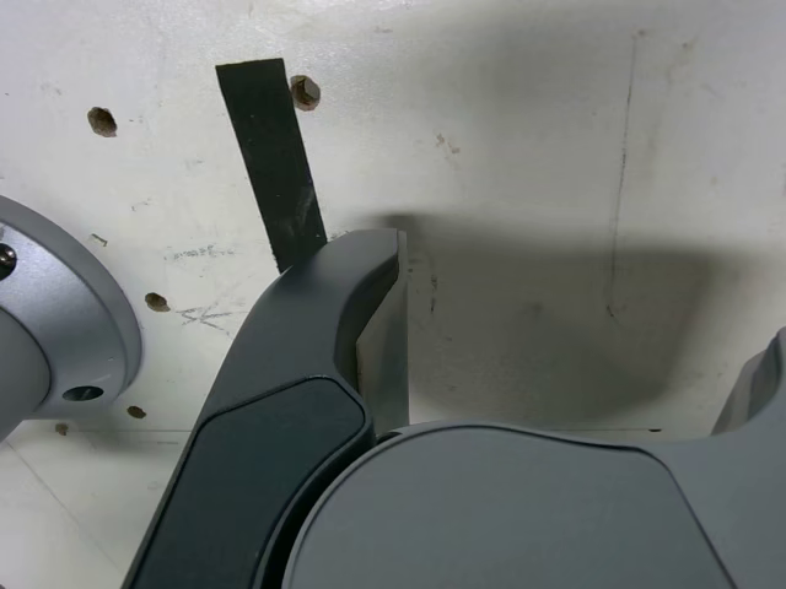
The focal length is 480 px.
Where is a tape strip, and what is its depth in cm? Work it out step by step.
Position in the image: (273, 160)
Opposite edges: (246, 169), (306, 154)
Apparent size = sqrt((306 - 246)**2 + (169 - 154)**2) = 62 px
Real size ~ 2.0 cm
Distance from the camera = focal length * real size / apparent size = 480 * 2.0 / 62 = 15.5 cm
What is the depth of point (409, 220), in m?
0.15
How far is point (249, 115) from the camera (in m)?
0.14
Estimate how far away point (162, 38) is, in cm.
12.8
